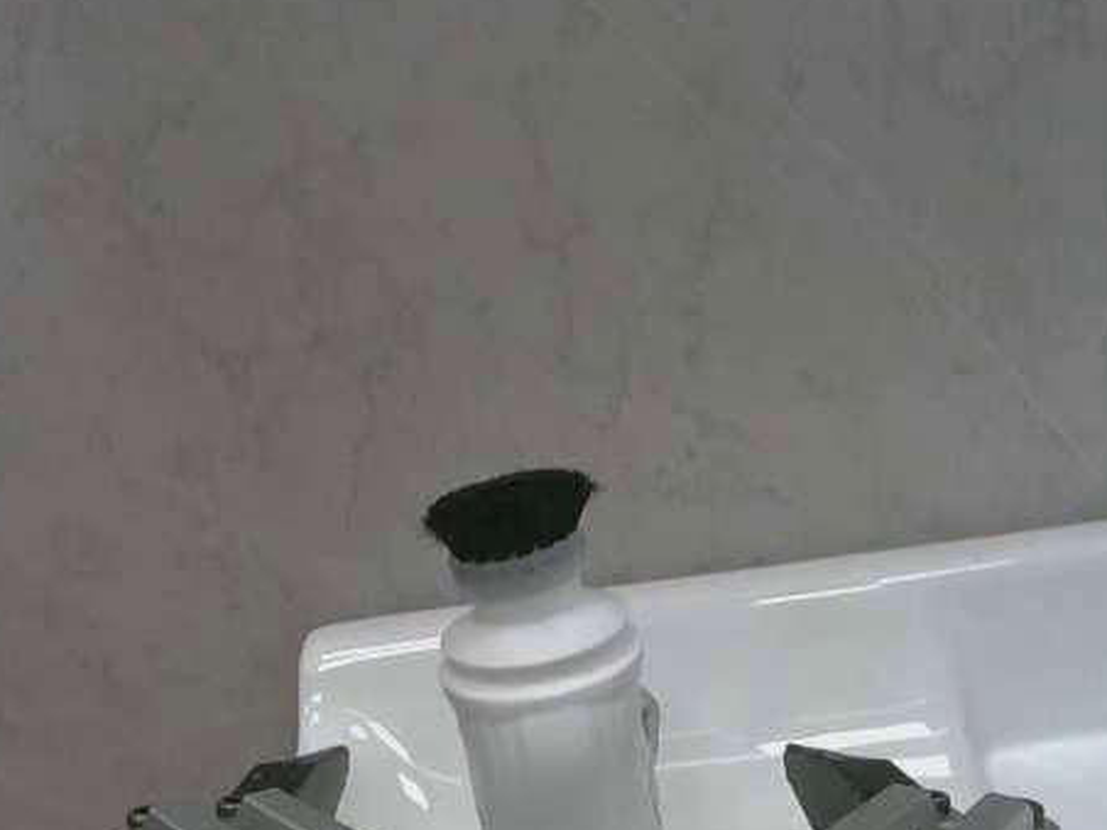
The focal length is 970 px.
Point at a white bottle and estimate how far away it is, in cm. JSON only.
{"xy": [544, 689], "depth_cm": 17.2}
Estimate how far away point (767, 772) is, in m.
0.298
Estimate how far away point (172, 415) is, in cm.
32.5
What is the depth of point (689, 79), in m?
0.292
